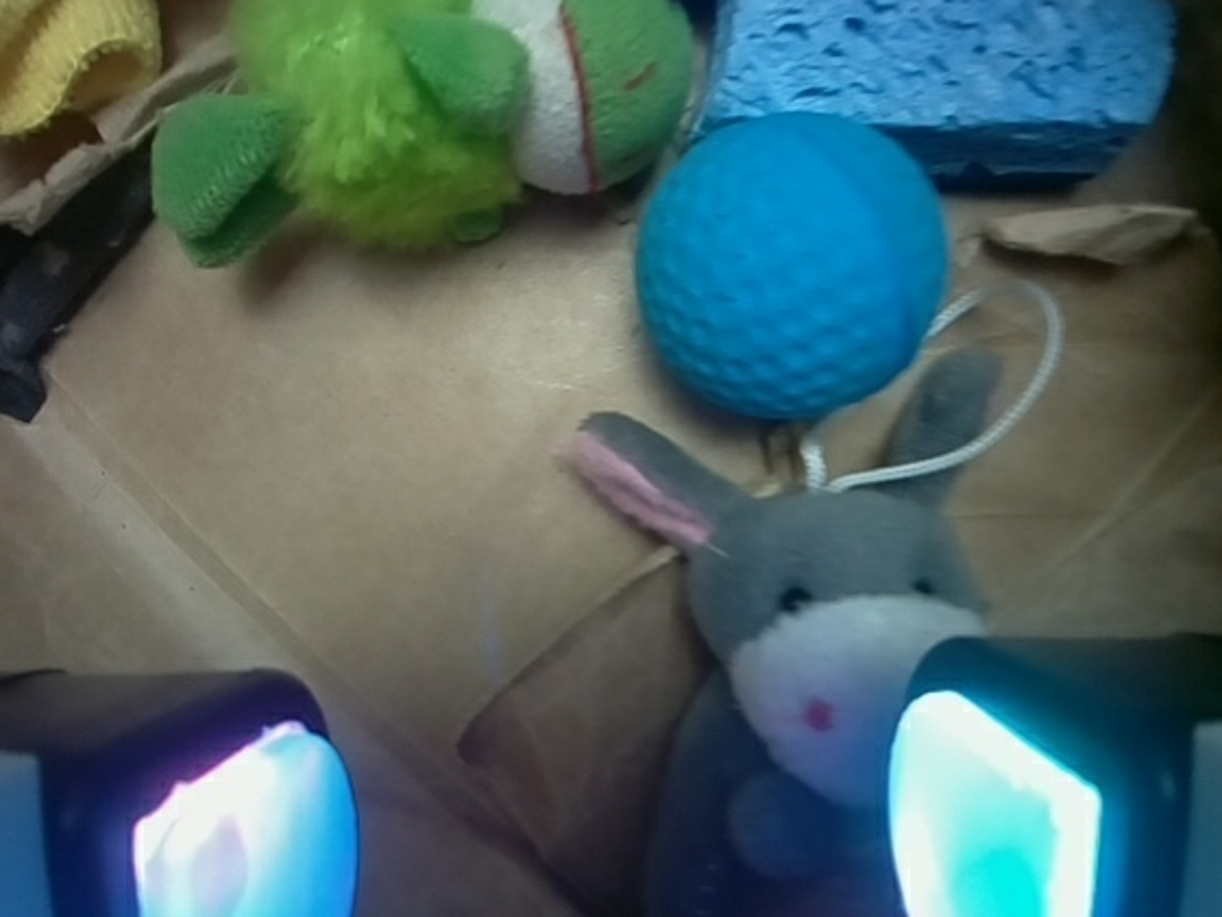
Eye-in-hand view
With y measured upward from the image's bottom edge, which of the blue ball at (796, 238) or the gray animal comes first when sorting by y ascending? the gray animal
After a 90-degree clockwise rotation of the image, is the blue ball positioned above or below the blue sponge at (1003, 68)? above
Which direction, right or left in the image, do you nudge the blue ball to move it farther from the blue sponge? left
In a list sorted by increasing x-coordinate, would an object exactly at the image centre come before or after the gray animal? before
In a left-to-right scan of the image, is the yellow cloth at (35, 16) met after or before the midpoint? before
